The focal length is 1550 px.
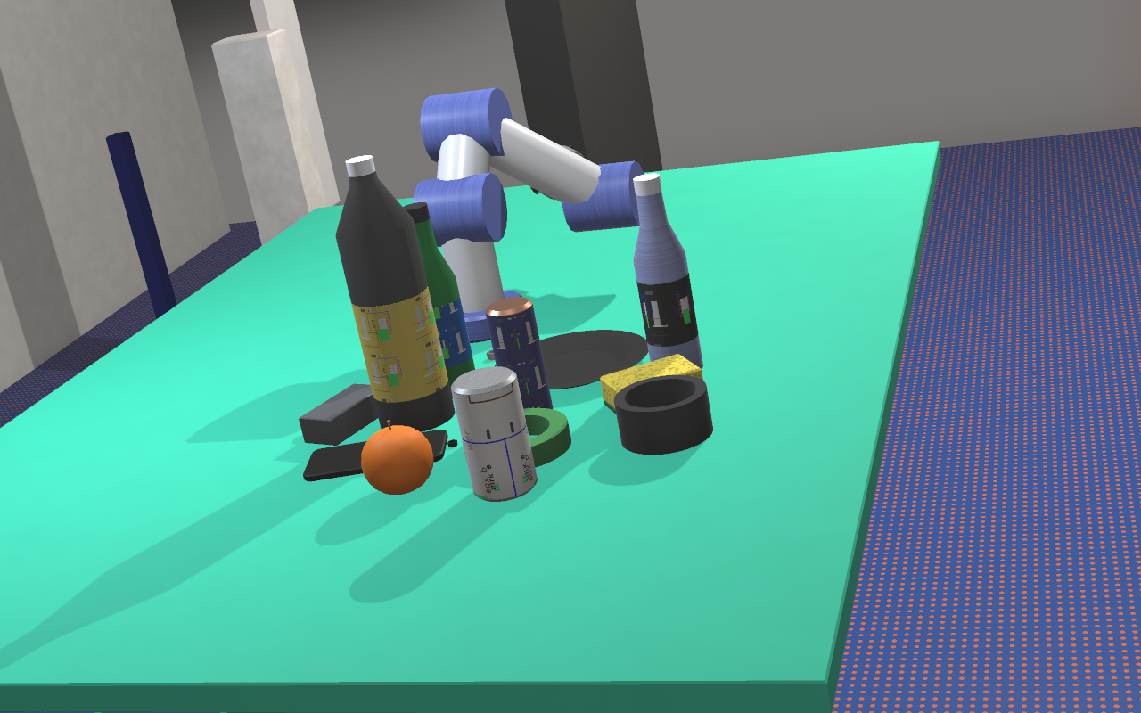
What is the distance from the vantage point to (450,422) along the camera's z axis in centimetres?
177.3

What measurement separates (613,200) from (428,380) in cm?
46.3

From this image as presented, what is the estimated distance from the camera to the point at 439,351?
1.76m

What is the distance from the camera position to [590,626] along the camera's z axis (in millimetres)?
1281

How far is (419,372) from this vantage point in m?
1.74

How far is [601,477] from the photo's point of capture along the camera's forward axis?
155.7cm

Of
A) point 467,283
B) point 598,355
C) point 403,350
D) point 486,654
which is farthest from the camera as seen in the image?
point 467,283

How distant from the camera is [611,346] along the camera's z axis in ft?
6.21

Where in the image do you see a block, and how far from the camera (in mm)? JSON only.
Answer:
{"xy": [340, 416], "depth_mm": 1768}

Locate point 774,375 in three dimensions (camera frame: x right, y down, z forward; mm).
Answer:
(227, 21, 1732)

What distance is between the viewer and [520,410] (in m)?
1.53

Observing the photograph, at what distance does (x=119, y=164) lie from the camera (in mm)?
4869

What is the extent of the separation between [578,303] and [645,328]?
337mm

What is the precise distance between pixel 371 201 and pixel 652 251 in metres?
0.32

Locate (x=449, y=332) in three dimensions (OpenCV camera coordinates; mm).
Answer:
(-141, -28, 1818)

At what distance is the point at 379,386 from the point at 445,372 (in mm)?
78

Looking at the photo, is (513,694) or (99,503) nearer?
(513,694)

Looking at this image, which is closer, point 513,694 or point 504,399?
point 513,694
